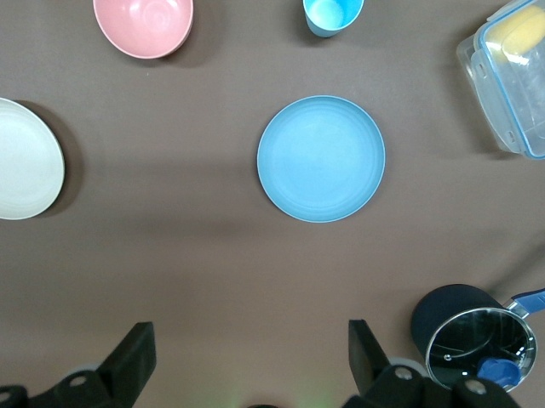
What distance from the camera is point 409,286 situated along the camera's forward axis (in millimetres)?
587

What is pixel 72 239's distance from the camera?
58.3 cm

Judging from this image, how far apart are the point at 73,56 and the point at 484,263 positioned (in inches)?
30.14

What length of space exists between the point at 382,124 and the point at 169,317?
51.0 centimetres

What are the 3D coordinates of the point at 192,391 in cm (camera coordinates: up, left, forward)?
(-37.3, 16.3, 65.3)

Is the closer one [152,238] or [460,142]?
[460,142]

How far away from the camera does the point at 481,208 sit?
54.9cm

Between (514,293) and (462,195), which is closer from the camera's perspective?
(462,195)

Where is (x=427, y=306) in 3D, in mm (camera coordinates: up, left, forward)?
(-174, -264, 563)

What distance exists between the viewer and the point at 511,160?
52.9cm

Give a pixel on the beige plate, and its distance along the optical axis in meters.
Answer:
[25, 159], 0.536 meters

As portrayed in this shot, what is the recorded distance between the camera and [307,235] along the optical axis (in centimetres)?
57.0

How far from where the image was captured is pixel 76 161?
55.1cm

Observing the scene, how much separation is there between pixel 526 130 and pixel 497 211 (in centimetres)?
16.2

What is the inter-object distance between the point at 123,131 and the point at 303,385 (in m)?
0.574

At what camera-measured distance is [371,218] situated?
55.9cm

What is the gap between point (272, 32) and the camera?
1.631 feet

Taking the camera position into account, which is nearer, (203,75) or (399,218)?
(203,75)

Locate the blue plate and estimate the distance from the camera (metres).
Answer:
[321, 159], 0.537 metres
